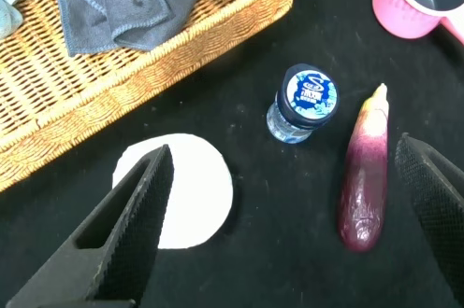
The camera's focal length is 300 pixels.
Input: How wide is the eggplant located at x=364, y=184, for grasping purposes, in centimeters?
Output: 3.6 centimeters
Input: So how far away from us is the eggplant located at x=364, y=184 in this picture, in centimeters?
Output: 26.8 centimeters
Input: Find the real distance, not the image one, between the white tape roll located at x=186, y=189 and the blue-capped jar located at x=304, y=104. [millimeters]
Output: 126 millimeters
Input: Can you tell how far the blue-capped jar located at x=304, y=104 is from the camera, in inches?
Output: 9.0 inches
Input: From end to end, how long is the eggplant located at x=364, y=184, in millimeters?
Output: 153 millimeters
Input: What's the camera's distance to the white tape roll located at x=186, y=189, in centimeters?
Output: 26.8 centimeters
